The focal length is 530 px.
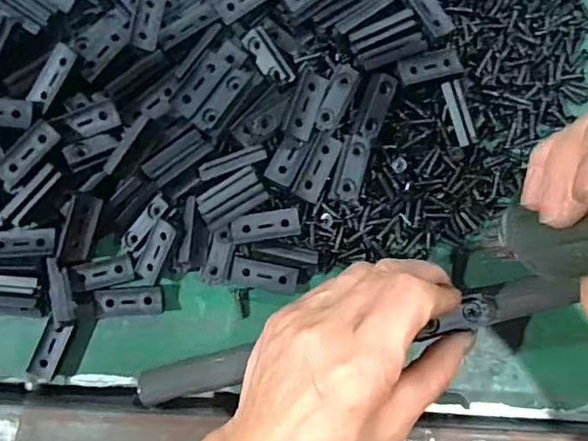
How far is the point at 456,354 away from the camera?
23.4cm

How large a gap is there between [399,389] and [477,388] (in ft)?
0.26

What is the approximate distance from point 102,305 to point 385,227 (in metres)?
0.15

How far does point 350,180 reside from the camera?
0.869 ft

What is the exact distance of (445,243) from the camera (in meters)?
0.29

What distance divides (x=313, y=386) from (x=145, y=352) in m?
0.12

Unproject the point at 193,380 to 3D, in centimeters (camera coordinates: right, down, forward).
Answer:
(-5.3, 8.4, 27.6)

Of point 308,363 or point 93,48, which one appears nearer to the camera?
point 308,363

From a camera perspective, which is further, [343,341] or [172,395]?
[172,395]

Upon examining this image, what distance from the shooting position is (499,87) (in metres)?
0.28

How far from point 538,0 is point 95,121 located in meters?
0.25

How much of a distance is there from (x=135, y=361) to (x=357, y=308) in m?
0.14

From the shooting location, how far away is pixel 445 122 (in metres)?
0.28

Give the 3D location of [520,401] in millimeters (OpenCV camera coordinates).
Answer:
(120, 96, 275)

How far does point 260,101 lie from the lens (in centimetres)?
27.2

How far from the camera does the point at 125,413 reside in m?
0.27

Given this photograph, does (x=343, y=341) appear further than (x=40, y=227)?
No

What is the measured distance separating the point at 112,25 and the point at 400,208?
0.18 m

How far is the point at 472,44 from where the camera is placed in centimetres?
28.8

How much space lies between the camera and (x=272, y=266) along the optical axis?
0.921ft

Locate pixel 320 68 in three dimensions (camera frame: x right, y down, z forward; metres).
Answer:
(0.014, -0.083, 0.290)
